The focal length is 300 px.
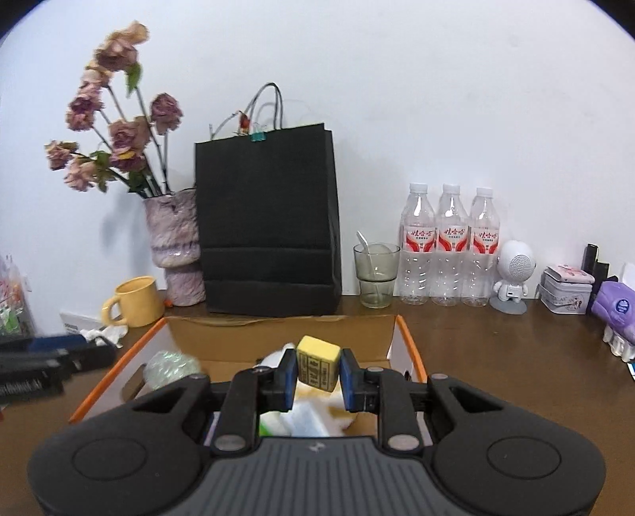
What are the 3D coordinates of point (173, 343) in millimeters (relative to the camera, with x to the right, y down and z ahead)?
(-217, 85, 398)

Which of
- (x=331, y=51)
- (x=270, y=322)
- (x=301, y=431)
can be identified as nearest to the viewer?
(x=301, y=431)

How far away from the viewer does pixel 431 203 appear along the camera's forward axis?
514 millimetres

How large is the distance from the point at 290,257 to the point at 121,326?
356 millimetres

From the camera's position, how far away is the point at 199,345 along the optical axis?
1.314ft

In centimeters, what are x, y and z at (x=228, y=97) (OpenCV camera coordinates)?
(-18.9, -39.5, 50.6)

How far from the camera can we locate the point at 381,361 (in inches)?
15.23

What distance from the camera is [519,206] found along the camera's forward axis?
47.3 centimetres

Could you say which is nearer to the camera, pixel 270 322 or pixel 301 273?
pixel 270 322

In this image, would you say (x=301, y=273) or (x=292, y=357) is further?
(x=301, y=273)

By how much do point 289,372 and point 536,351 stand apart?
0.442m

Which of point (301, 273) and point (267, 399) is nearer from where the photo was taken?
point (267, 399)

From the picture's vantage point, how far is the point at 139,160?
41.8 centimetres

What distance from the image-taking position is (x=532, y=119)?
396 millimetres

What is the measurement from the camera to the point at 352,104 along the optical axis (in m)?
0.474

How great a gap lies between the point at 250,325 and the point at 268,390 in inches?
11.78

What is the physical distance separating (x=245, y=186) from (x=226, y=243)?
108 millimetres

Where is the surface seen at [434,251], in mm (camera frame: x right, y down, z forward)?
(207, -62, 499)

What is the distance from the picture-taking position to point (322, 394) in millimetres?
265

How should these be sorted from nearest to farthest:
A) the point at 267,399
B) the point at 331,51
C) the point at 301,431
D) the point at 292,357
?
the point at 267,399 → the point at 292,357 → the point at 301,431 → the point at 331,51

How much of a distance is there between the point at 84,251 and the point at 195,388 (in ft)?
3.384

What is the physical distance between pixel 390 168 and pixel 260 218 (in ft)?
0.845

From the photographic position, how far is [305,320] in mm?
372
